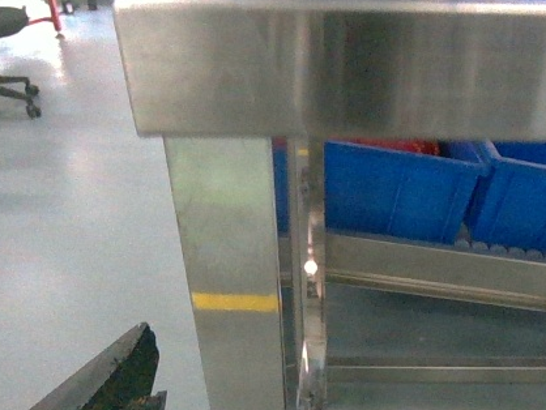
distance camera the surface at (384,189)
910 mm
distance camera the surface at (174,101)
180 mm
distance camera the surface at (165,99)
180 mm
distance camera the surface at (218,205)
207 mm
distance camera the surface at (144,97)
181 mm
distance camera the surface at (474,243)
947 mm
Compute the depth of the surface at (243,118) in camera coordinates.
179 mm
